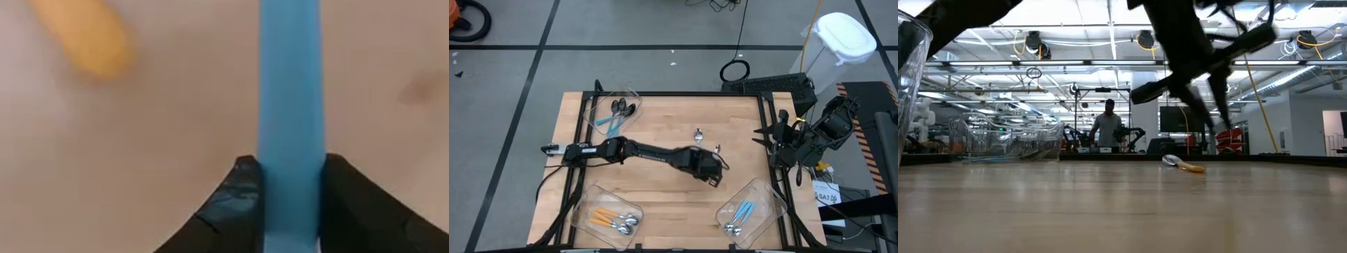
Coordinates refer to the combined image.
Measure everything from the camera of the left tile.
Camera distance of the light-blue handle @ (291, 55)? 96 mm
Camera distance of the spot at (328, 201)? 84 mm
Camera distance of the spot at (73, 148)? 148 mm
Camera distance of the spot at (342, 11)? 166 mm
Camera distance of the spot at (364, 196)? 81 mm
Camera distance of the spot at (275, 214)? 95 mm
